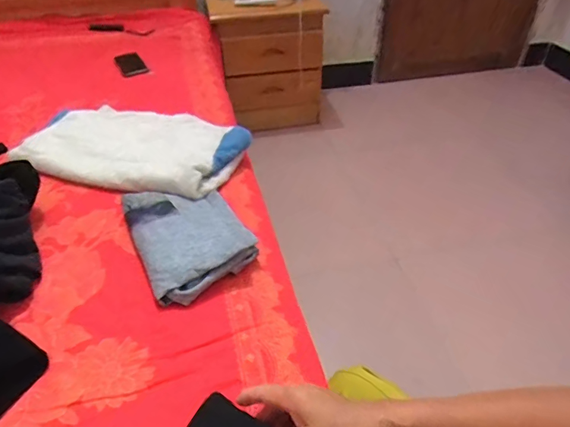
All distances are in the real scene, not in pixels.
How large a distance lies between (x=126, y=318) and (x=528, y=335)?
1563 mm

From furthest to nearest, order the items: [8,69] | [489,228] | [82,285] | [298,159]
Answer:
[298,159], [489,228], [8,69], [82,285]

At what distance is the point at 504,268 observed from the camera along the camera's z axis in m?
1.509

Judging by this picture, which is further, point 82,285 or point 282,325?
point 82,285

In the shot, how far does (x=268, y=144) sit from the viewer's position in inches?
71.75

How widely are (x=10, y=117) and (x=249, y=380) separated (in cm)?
98.1

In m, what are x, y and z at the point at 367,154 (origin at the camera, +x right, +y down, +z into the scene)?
(0.347, -0.248, 1.791)

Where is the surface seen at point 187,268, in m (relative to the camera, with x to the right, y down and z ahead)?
(-0.136, 0.077, 0.595)

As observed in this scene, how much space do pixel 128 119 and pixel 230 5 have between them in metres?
0.858

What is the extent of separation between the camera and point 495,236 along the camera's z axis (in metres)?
1.450

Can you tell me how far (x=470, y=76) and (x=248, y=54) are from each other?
1.125 meters

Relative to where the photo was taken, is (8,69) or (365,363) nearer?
(8,69)

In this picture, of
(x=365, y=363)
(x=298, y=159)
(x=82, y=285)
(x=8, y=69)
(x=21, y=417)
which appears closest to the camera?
(x=21, y=417)

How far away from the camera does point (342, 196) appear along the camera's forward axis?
188.5 centimetres

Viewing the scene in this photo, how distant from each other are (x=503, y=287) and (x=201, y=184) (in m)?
1.274

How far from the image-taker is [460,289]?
156.6 cm

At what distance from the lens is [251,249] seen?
25.15 inches

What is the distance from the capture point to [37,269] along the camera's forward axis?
25.29 inches

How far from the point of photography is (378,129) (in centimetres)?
189.4

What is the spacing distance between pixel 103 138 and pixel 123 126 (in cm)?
8.2

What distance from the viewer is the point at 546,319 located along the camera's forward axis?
1.558 meters

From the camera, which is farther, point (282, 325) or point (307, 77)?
point (307, 77)

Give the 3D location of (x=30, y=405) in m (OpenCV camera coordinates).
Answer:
(-0.295, 0.224, 0.495)
